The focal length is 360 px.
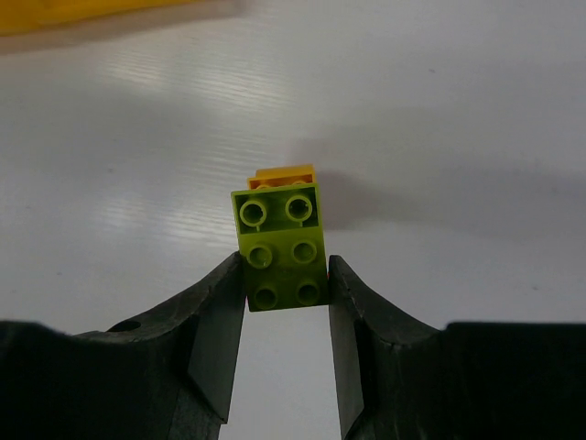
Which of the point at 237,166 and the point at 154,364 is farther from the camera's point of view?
the point at 237,166

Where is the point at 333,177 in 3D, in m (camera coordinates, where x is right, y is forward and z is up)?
(0.023, 0.248, 0.028)

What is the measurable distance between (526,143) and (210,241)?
0.23m

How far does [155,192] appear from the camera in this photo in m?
0.26

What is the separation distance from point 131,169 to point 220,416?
0.21 m

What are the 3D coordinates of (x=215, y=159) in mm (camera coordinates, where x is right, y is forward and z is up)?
(-60, 254, 41)

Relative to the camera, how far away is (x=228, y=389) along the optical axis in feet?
0.38

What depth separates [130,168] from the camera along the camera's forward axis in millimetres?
261

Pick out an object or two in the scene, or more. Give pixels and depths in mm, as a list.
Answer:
- orange brick [284, 172]: 160 mm
- lime green brick [282, 245]: 130 mm

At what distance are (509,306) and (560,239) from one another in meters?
0.06

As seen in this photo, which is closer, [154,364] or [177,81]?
[154,364]

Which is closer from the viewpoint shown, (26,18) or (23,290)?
(26,18)

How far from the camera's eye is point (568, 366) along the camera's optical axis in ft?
0.10

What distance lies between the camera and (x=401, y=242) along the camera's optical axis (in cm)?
25.4

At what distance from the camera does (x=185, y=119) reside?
24.9 centimetres

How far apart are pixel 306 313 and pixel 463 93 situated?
0.616 ft

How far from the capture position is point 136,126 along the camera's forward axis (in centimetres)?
25.4

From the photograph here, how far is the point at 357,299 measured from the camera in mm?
96
